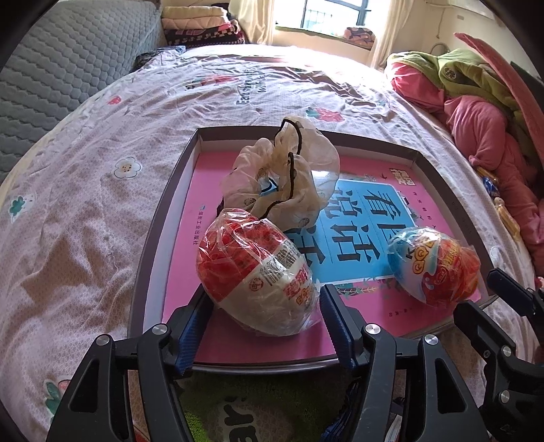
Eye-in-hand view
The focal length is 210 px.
Q: How far is the wrapped egg at (254, 272) from the surface at (269, 199) in centimeters? Just the number.
A: 6.5
Q: Of the two, the surface at (257, 77) and the surface at (266, 146), which is closest to the camera?
A: surface at (266, 146)
Q: Is it the wrapped egg at (254, 272) or the surface at (269, 199) that's closer to the camera?
A: wrapped egg at (254, 272)
Q: Quick sanity check: the surface at (159, 111) more than 44 cm out from the camera? True or false?
A: False
Q: I'd like the distance from the camera to the surface at (216, 284). (Unit: centimeters) Just the number.
A: 8.7
